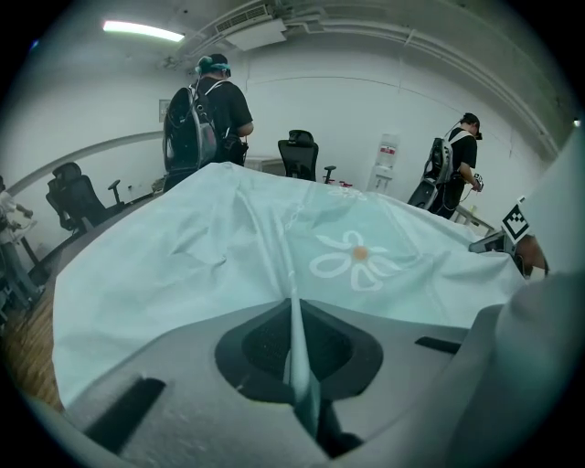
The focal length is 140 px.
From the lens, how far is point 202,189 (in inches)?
14.45

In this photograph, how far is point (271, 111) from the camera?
1.92 meters

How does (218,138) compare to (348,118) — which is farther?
(348,118)

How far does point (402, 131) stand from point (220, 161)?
2346 millimetres

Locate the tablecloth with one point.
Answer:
(228,246)

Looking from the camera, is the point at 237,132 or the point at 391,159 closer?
the point at 237,132

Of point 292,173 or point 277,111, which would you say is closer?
point 292,173

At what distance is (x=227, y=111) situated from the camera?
0.61 metres

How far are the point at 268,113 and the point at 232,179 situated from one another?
2.43 metres

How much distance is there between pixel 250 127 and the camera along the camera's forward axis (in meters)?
0.76

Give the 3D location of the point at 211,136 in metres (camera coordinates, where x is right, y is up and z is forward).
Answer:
(-0.440, 0.518, 0.596)

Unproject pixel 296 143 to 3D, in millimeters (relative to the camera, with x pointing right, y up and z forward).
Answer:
(40, 922, 1283)

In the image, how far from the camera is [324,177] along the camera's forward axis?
6.757ft

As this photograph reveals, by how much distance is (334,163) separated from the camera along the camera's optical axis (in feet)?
6.60

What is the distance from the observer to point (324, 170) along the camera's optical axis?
2.13 metres

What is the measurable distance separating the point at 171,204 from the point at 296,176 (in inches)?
56.12

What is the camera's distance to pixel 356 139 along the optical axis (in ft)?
5.64

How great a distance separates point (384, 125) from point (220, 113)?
6.925 ft
